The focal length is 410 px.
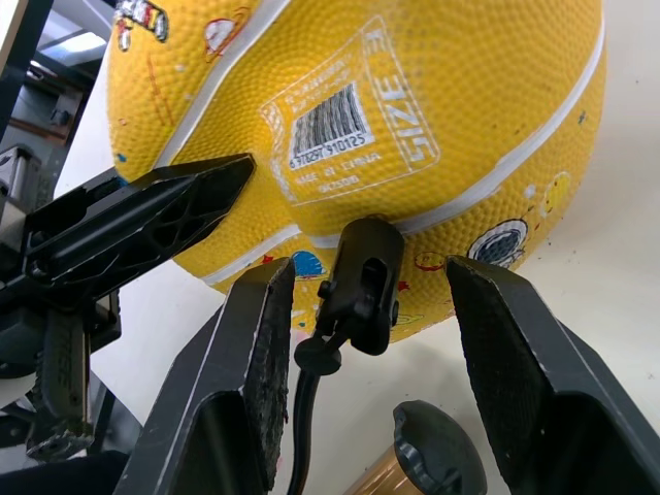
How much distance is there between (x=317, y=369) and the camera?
9.0 cm

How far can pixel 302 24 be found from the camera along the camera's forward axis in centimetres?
9.4

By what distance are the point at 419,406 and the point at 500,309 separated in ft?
0.445

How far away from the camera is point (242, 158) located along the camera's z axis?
0.132m

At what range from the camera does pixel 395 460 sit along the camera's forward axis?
0.644ft

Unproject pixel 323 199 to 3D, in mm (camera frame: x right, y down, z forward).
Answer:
(-1, -12, 115)

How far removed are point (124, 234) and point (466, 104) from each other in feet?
0.345

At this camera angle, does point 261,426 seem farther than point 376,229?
No

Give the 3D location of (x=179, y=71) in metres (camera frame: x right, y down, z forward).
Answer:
(-0.038, -0.043, 0.103)

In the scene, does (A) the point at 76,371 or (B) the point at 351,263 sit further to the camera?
(A) the point at 76,371

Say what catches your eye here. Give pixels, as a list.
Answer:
- needle (361, 278)

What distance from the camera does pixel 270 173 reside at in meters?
0.131

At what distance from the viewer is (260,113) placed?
0.390 ft

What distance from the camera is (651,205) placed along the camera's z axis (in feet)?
0.532

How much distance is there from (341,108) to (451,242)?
0.150 ft

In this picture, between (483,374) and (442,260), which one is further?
(442,260)

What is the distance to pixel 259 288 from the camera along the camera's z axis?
0.253 feet

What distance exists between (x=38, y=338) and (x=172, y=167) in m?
0.069
